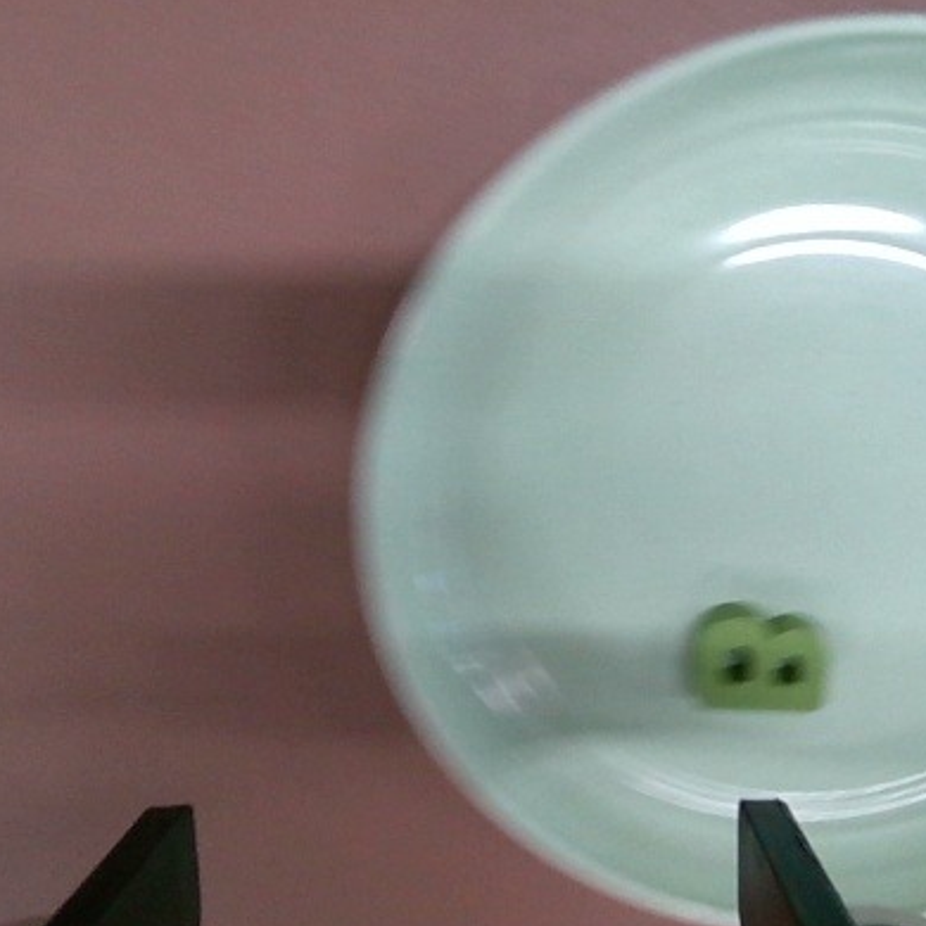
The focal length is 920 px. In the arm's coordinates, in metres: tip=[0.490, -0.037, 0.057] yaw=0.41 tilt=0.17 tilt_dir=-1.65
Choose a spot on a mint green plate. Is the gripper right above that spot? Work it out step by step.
Mint green plate: at (867, 326)
Spot straight below the gripper: (499, 668)
Error right in the image ≈ 0.083 m
Error up in the image ≈ 0.080 m
Image right, in the arm's axes = (cos(yaw), sin(yaw)) = (cos(0.41), sin(0.41)) = (0.917, 0.399)
Image up, in the arm's axes = (-sin(yaw), cos(yaw)) = (-0.399, 0.917)
Move = error right × image right + error up × image up = 0.083 × (0.917, 0.399) + 0.080 × (-0.399, 0.917) = (0.044, 0.106) m
Goal = tip + move = (0.490, -0.037) + (0.044, 0.106) = (0.534, 0.069) m
Distance to move = √(0.044² + 0.106²) = 0.115 m
Lined up (within 0.02 m)? 0.115 ≥ 0.02, so no
